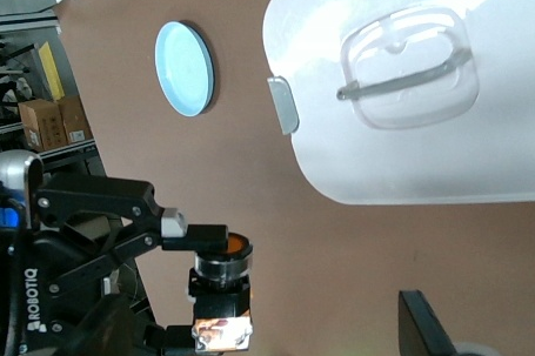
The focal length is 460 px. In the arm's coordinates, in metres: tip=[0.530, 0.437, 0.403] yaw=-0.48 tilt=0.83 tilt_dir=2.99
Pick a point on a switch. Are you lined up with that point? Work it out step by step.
Switch: pixel (222, 283)
Spot straight below the gripper: (526, 129)
Error right in the picture ≈ -0.105 m
Error up in the picture ≈ -0.080 m
Picture right, in the arm's axes = (cos(yaw), sin(yaw)) = (cos(-0.48), sin(-0.48)) = (0.887, -0.462)
Picture up, in the arm's axes = (-sin(yaw), cos(yaw)) = (0.462, 0.887)
Move = error right × picture right + error up × picture up = -0.105 × (0.887, -0.462) + (-0.080) × (0.462, 0.887) = (-0.130, -0.022) m
New position = tip + move = (0.530, 0.437) + (-0.130, -0.022) = (0.400, 0.415) m
Length of the move = √((-0.130)² + (-0.022)²) = 0.132 m
Lined up (within 0.02 m)? 0.132 ≥ 0.02, so no
